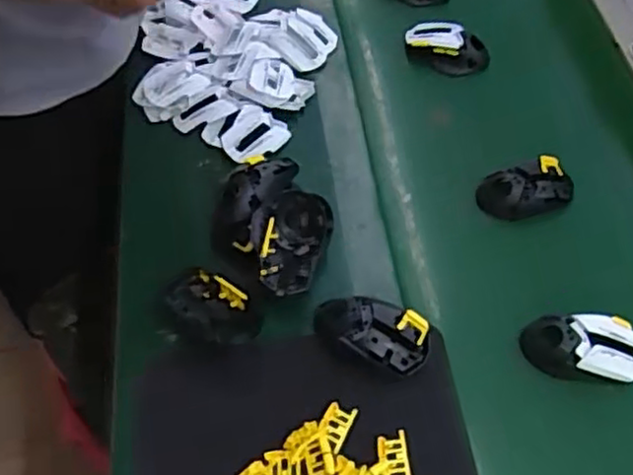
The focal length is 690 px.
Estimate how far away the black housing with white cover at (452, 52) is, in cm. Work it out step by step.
Edges: (405, 49), (487, 49)
Real size ~ 11.8 cm
Size in the image = 487 - 405 = 82 px
Distance from the camera = focal length * real size / size in the image = 690 * 11.8 / 82 = 99.3 cm
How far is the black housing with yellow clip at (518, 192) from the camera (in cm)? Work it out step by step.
Edges: (479, 208), (568, 175)
Real size ~ 11.6 cm
Size in the image = sqrt((568 - 479)**2 + (208 - 175)**2) = 95 px
Distance from the camera = focal length * real size / size in the image = 690 * 11.6 / 95 = 84.3 cm
